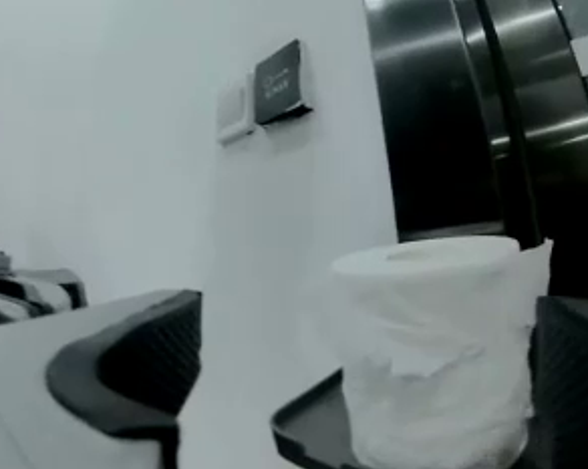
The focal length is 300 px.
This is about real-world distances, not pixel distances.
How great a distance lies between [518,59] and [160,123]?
0.662 m

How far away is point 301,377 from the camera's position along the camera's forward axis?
365 millimetres

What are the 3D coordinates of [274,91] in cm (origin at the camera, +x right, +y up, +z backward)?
(-2.8, 16.8, -34.0)

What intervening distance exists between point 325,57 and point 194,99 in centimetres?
30.1

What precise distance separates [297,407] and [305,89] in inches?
11.57

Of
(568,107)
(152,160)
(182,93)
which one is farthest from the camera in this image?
(152,160)

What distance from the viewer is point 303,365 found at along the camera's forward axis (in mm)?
361

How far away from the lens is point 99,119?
1008mm

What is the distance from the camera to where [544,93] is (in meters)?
0.262

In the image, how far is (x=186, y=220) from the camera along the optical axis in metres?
0.529

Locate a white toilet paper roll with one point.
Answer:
[439,361]

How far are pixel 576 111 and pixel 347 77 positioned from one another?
28.4cm

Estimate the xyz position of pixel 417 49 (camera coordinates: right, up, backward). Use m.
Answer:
(0.087, 0.131, -0.178)

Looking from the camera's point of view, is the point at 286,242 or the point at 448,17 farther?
the point at 286,242

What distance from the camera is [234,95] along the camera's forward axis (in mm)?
405

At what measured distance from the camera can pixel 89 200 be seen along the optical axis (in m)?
1.080

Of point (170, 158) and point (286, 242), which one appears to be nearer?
point (286, 242)

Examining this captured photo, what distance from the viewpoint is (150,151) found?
0.643 meters
